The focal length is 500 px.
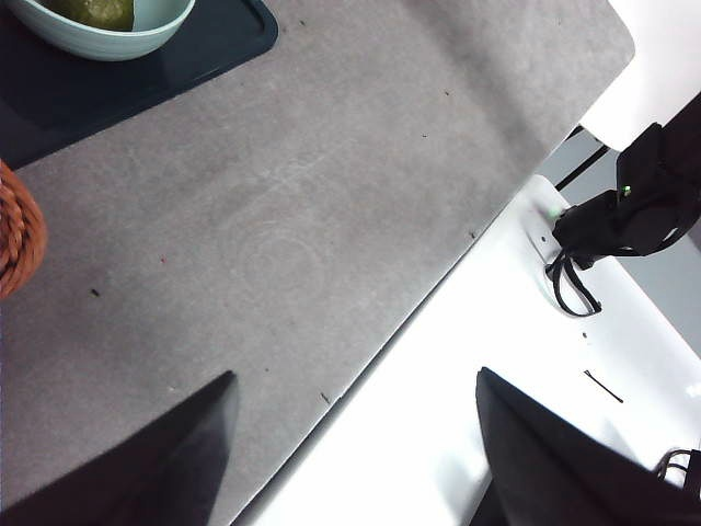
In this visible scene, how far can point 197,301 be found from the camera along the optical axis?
0.32m

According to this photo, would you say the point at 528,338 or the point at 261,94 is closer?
the point at 261,94

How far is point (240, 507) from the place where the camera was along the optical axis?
0.29m

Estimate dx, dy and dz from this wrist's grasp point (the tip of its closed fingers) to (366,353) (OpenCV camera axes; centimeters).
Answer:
(0.5, 3.7, 24.6)

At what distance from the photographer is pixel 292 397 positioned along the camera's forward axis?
330mm

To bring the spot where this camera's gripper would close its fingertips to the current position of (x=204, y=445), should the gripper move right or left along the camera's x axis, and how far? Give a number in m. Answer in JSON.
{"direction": "left", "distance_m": 0.032}

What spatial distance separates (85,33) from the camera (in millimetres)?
298

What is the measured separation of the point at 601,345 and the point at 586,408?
0.07 meters

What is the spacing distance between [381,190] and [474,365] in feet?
0.56

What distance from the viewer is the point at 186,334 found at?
31.0cm

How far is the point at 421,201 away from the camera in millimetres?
453

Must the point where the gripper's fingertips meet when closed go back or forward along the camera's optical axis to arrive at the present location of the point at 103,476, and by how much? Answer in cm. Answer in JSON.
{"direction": "back", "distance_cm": 4.6}

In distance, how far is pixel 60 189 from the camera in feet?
0.99

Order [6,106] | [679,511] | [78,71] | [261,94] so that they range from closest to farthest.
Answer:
[679,511], [6,106], [78,71], [261,94]

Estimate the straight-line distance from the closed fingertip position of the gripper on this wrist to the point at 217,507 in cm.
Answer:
21.4

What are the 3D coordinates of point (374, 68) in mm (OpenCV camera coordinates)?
(15, -188, 481)

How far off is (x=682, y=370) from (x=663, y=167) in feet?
0.88

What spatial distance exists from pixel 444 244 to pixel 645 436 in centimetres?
28.3

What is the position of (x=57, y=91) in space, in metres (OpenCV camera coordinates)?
(-0.191, -0.110, 0.317)

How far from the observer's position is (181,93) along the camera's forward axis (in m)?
0.36

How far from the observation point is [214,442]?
10.5 centimetres

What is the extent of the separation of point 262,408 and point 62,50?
0.881 ft

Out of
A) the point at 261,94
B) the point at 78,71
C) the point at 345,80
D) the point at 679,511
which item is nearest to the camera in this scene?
the point at 679,511

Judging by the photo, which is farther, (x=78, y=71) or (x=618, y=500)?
(x=78, y=71)

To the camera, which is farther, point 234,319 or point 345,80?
point 345,80

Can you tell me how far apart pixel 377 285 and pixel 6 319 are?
0.790 feet

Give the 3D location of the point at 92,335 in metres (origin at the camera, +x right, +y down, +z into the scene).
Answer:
(-0.151, 0.041, 0.284)
